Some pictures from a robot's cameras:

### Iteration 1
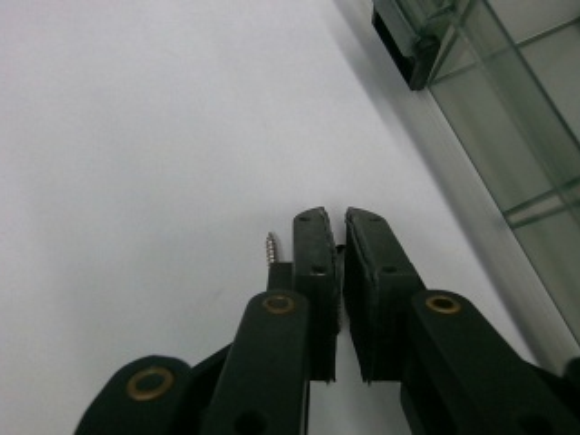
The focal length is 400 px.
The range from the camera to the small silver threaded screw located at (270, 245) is 114mm.

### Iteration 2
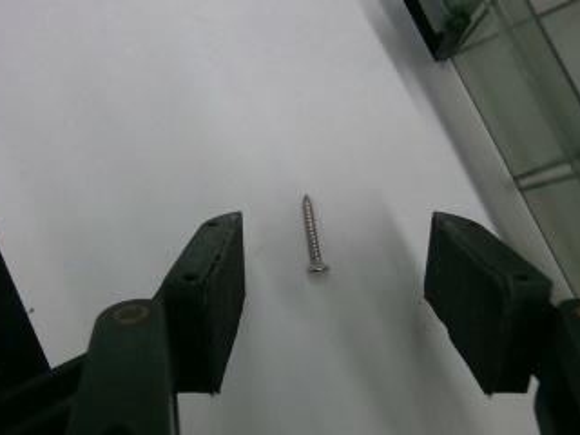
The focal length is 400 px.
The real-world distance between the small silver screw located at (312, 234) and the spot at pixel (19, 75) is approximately 111mm.
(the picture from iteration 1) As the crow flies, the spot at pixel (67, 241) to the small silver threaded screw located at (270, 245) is 61mm.

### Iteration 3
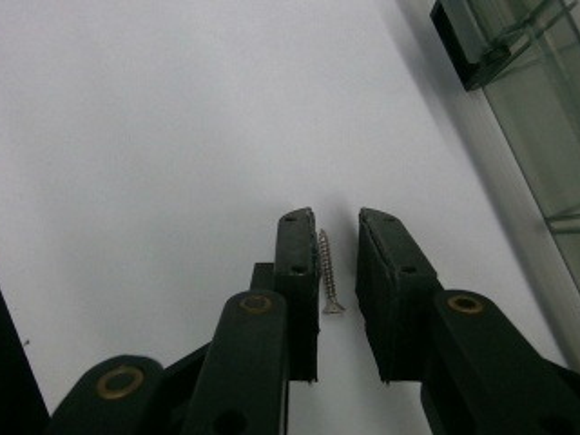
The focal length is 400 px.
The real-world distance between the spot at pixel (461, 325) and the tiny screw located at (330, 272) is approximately 57mm.
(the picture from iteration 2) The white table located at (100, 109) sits 131mm from the camera.
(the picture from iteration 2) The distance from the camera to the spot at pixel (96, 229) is 128mm.
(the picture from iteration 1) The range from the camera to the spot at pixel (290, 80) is 125mm.
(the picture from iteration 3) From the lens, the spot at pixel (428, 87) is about 120mm away.
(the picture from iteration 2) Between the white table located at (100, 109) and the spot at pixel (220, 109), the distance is 40mm.
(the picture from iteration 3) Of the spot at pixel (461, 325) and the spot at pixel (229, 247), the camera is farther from the spot at pixel (229, 247).
